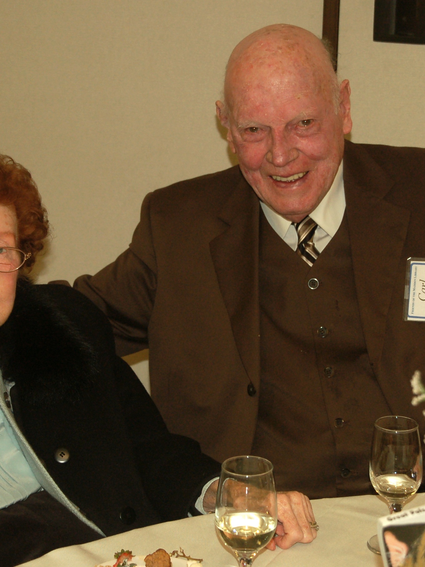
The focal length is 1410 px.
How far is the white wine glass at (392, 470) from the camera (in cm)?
185.0
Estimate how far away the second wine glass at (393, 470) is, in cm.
185.0
